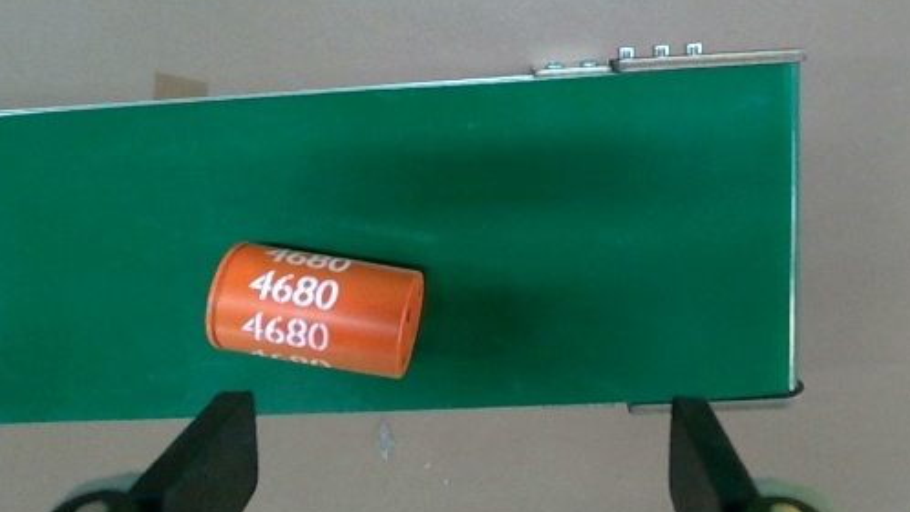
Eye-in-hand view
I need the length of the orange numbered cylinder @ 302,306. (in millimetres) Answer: ~87 millimetres.
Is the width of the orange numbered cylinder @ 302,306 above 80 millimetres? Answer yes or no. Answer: No.
